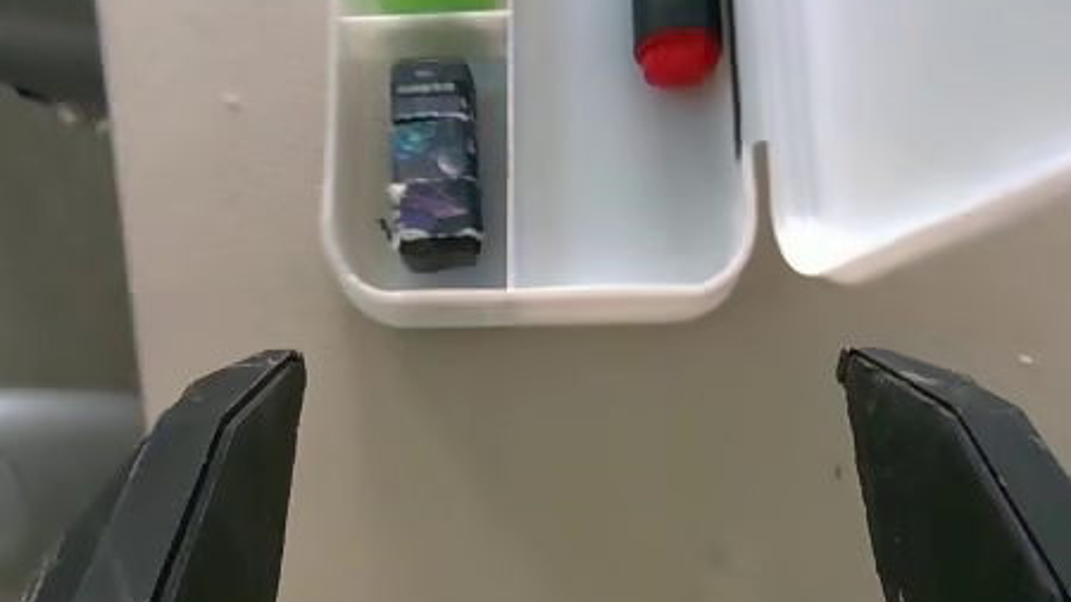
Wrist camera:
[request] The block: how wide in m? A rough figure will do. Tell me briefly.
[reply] 0.02 m, roughly.
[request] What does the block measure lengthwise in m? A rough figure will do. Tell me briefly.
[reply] Roughly 0.04 m at its longest.
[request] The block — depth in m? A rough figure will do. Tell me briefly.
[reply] 0.19 m.
